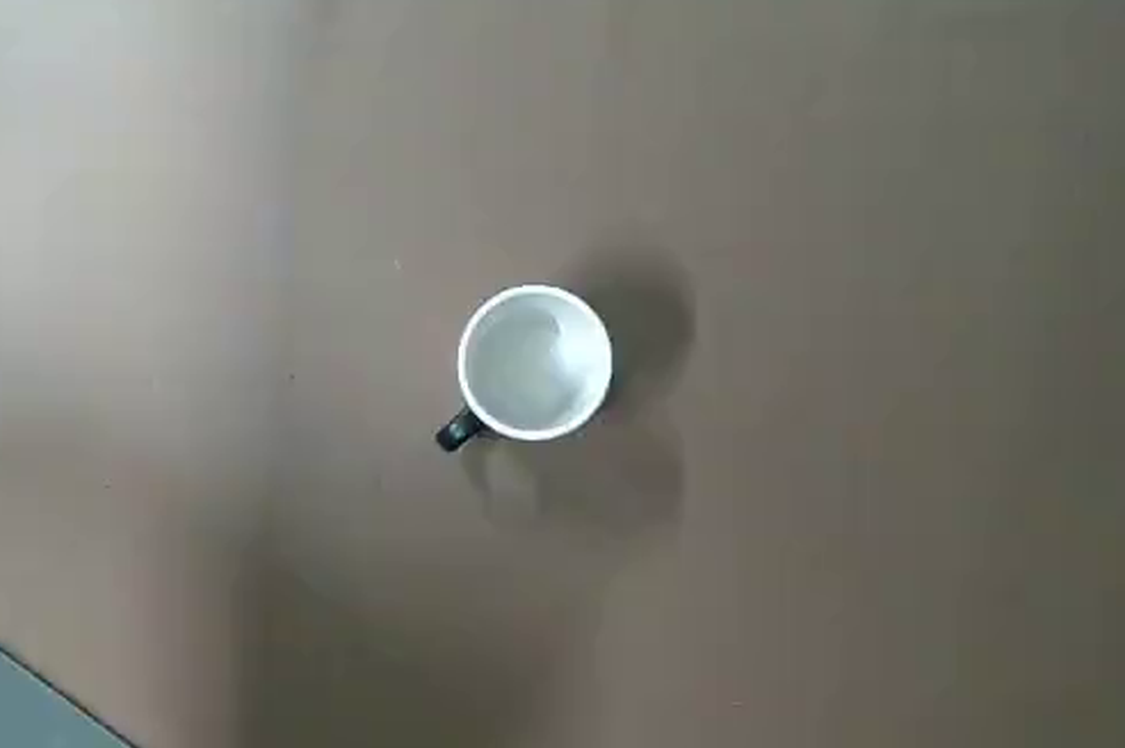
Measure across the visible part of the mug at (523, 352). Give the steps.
True size ≈ 9.9 cm
Endpoints: (523, 286), (523, 438)
Size in the image = 438 - 286 = 152 px
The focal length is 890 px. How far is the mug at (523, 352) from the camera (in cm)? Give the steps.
Distance = focal length · true size / size in the image = 890 · 9.9 / 152 = 58.0 cm
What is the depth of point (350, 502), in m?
0.630
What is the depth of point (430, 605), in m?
0.632
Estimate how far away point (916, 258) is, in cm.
62.2
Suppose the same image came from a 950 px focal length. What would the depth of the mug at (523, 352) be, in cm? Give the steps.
Distance = focal length · true size / size in the image = 950 · 9.9 / 152 = 61.9 cm
